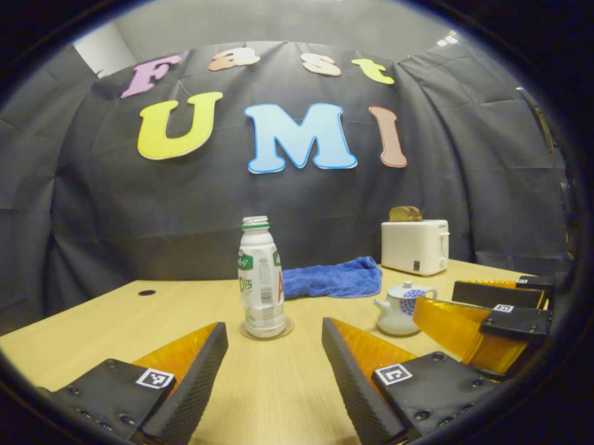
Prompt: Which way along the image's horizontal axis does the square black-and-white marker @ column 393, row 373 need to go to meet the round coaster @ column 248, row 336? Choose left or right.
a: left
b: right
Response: a: left

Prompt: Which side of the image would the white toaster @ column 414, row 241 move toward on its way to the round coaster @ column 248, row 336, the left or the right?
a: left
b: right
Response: a: left

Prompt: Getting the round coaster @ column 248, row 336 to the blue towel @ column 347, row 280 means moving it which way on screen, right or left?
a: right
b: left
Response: a: right

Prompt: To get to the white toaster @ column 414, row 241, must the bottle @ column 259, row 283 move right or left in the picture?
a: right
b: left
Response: a: right

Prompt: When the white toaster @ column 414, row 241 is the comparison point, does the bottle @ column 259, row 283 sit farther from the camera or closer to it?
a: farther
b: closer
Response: b: closer

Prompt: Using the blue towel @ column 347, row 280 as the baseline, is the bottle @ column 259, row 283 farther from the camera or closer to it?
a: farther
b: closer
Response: b: closer

